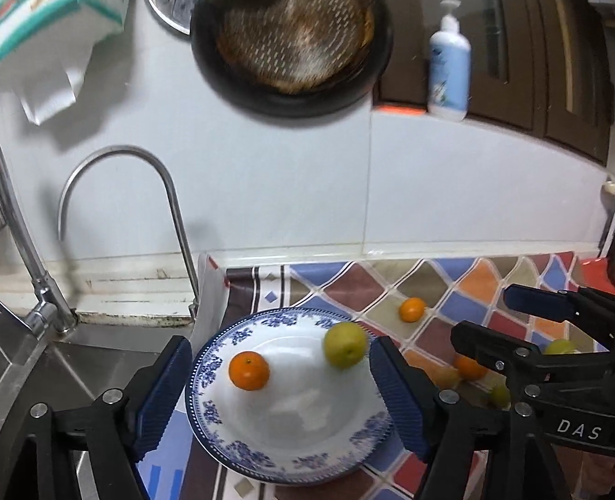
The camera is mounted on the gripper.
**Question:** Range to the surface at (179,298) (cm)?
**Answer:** 39.5 centimetres

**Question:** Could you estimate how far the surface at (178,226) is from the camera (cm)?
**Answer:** 27.1 centimetres

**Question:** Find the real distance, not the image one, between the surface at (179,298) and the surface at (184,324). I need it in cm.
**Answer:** 4.7 centimetres

